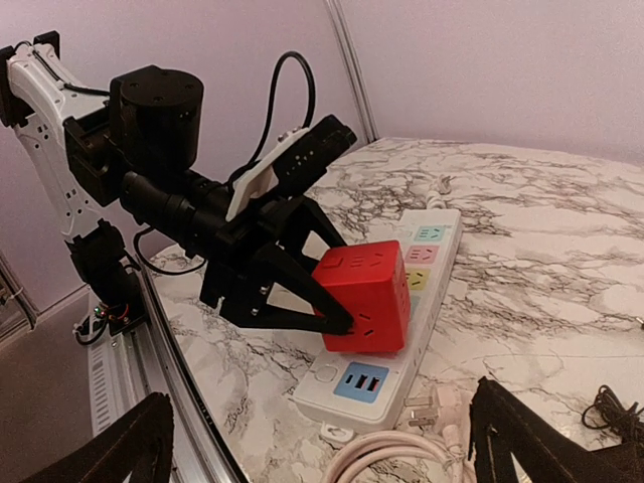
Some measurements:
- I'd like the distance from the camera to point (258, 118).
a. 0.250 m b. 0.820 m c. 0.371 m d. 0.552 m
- b
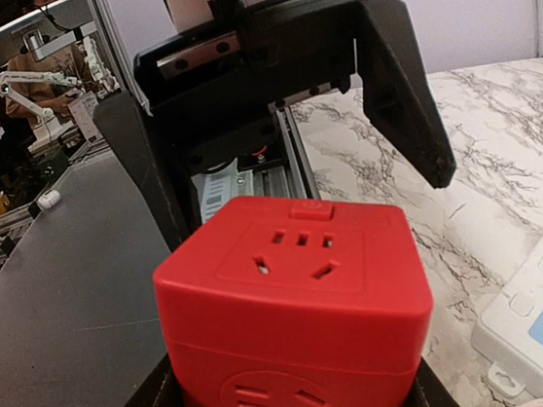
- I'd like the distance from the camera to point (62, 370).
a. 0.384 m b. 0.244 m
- b
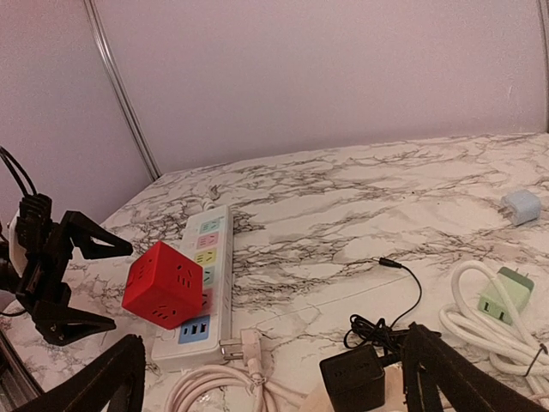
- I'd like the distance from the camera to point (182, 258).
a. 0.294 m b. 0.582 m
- a
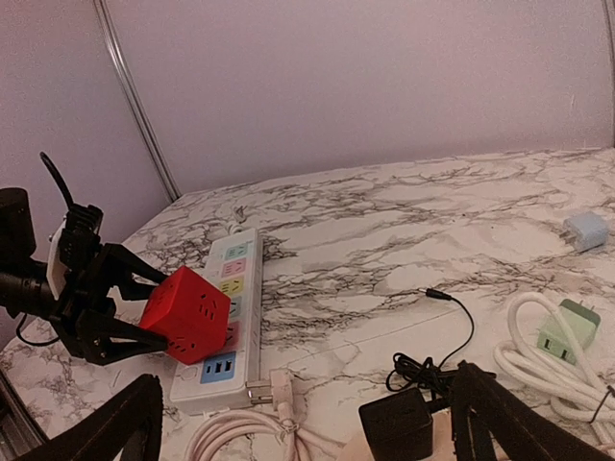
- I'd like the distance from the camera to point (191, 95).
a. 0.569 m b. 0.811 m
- b
